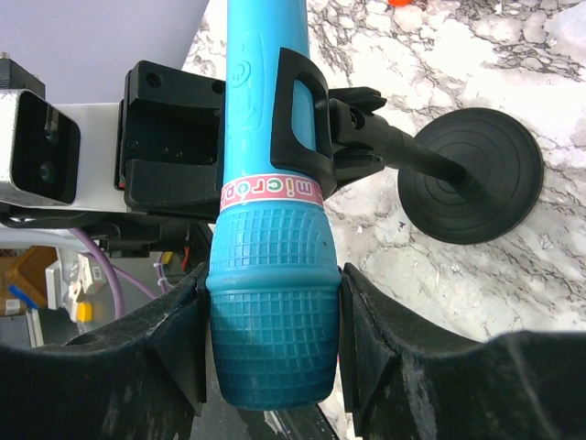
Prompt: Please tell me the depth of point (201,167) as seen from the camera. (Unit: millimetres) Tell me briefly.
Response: That's 176 mm.

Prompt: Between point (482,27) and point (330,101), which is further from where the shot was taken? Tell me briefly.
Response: It would be point (482,27).

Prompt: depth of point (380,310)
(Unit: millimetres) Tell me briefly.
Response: 90 mm from the camera.

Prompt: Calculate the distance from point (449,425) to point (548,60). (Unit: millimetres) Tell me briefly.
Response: About 325 mm, straight-line.

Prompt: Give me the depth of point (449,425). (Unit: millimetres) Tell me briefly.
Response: 29 mm or so.

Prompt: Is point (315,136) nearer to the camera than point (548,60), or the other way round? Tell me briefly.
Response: It's point (315,136).

